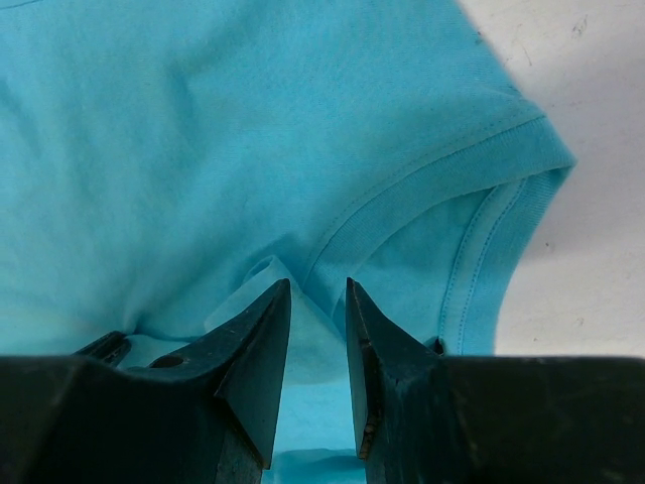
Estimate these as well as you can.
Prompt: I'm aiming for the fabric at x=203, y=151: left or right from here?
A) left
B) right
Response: A

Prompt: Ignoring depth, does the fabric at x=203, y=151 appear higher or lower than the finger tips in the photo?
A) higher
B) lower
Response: A

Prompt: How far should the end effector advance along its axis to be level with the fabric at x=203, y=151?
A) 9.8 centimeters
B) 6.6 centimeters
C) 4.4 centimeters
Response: C

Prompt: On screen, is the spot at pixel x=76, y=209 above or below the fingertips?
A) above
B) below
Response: A

